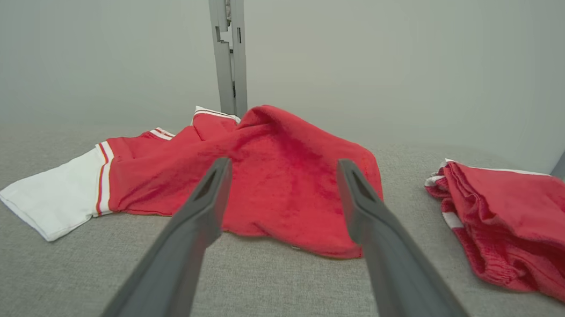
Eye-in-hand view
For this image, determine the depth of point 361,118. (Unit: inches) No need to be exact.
29 inches
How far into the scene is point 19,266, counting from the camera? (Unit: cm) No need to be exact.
22 centimetres
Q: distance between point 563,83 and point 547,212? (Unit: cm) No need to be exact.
68 centimetres
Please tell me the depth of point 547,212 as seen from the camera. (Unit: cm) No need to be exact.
25 centimetres
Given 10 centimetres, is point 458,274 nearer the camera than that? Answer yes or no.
no
